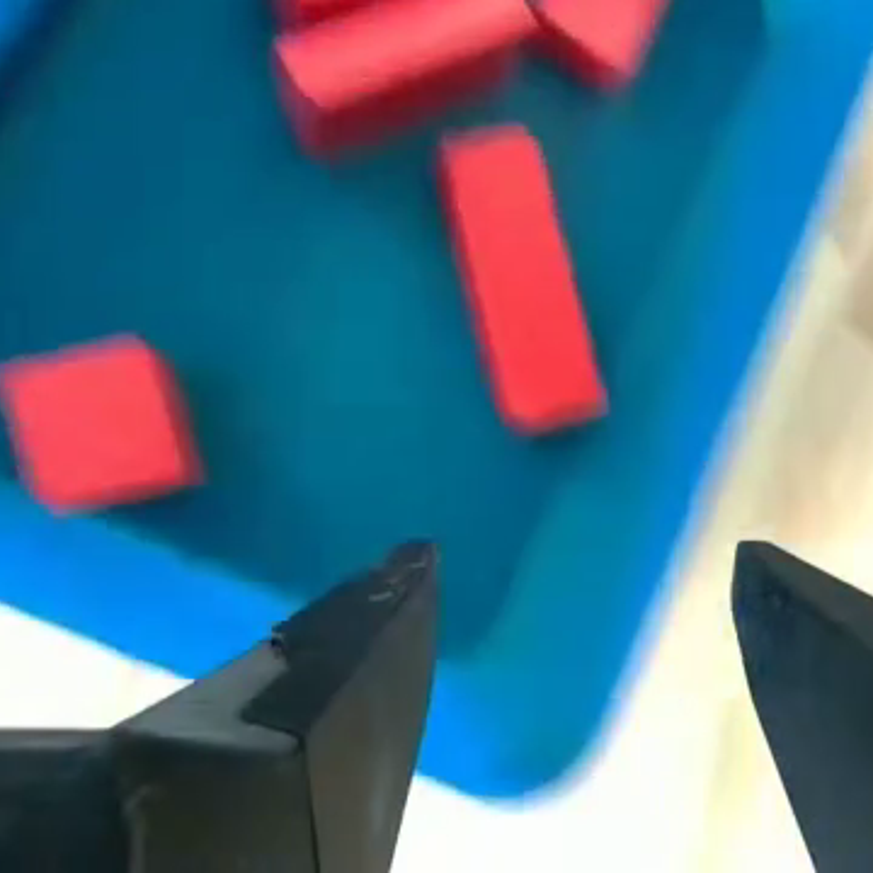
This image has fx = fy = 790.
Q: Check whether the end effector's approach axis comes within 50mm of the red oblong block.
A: yes
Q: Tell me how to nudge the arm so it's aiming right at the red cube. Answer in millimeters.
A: left by 103mm, up by 3mm
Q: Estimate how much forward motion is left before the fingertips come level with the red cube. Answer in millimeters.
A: 61mm
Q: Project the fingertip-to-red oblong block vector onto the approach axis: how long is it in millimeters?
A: 107mm
